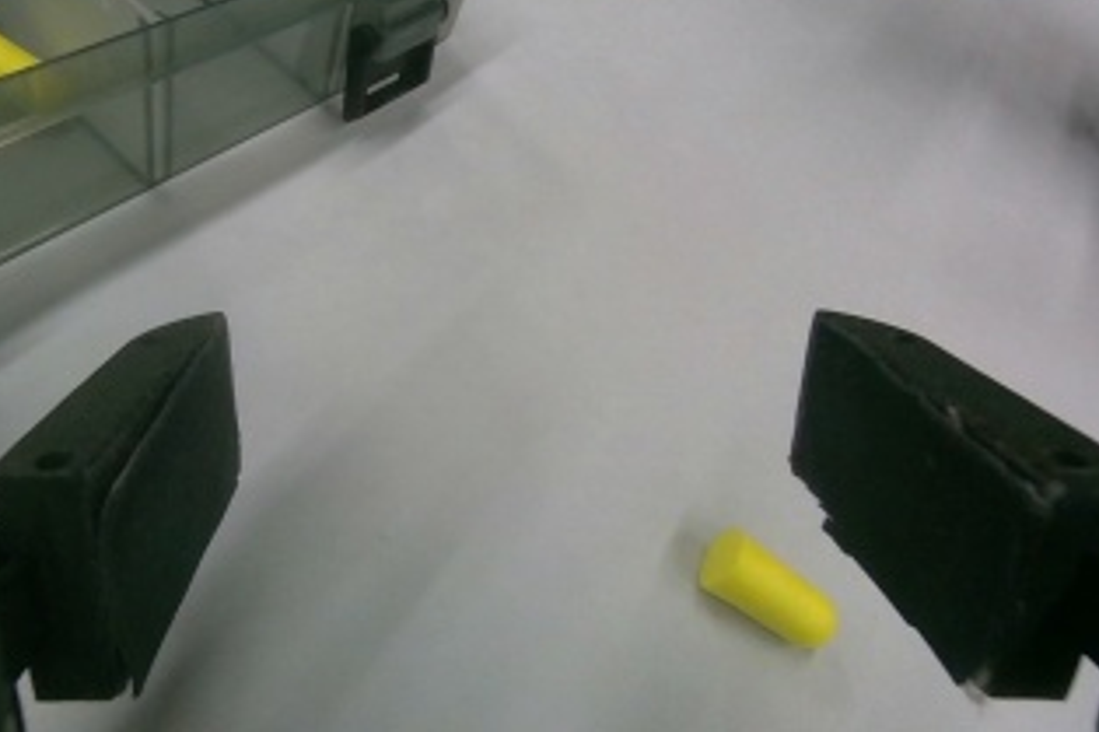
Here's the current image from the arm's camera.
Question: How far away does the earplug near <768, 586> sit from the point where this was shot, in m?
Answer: It's roughly 0.134 metres from the lens.

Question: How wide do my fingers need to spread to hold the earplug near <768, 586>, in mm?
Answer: 12 millimetres, roughly.

